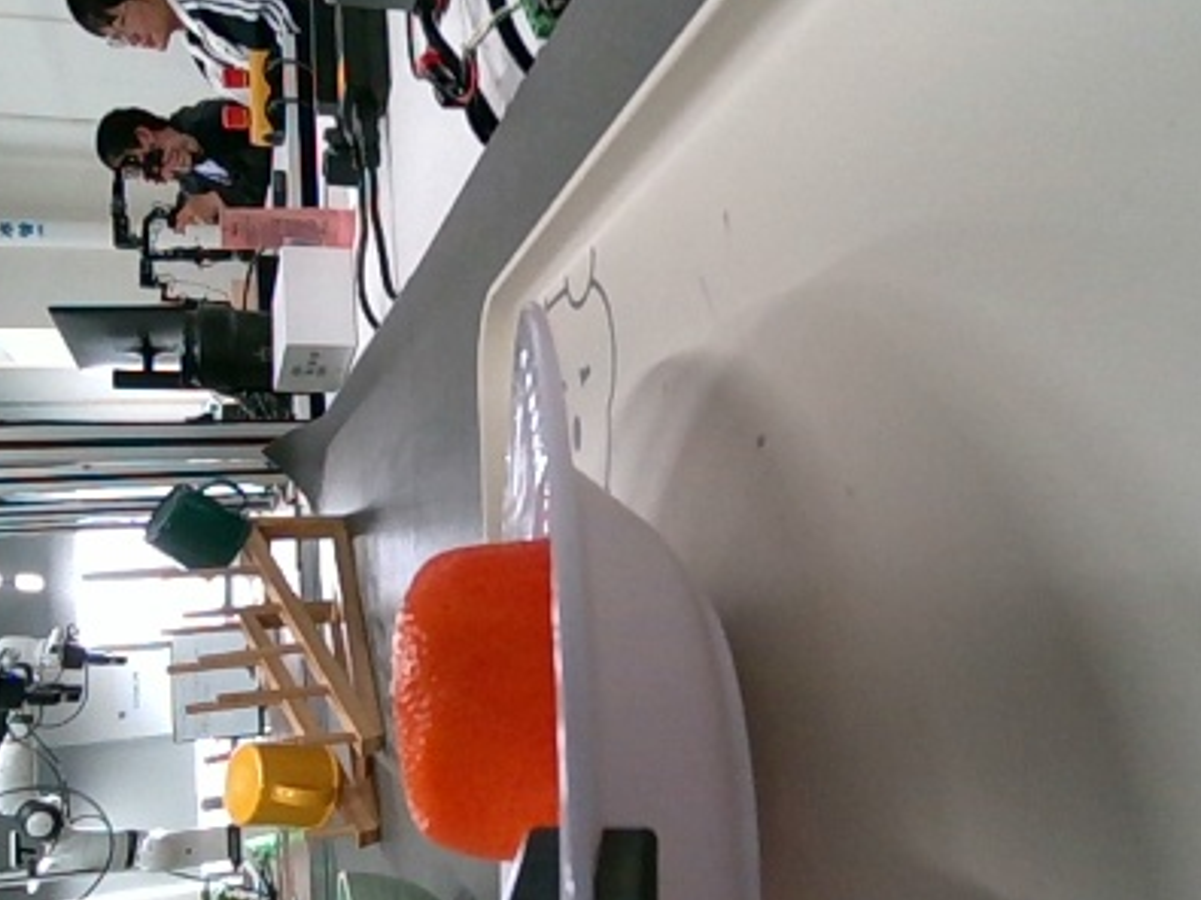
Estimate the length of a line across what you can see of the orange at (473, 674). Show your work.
True size ≈ 5.7 cm
Edges: (470, 547), (478, 854)
Size in pixels = √((478 − 470)² + (854 − 547)²) = 307 px
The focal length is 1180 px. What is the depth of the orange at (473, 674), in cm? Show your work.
Depth = focal length × true size / size in pixels = 1180 × 5.7 / 307 = 21.9 cm
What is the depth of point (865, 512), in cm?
19.4
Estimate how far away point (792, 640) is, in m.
0.220
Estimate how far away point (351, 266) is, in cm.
106.4
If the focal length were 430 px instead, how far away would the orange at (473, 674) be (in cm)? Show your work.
Depth = focal length × true size / size in pixels = 430 × 5.7 / 307 = 8.0 cm
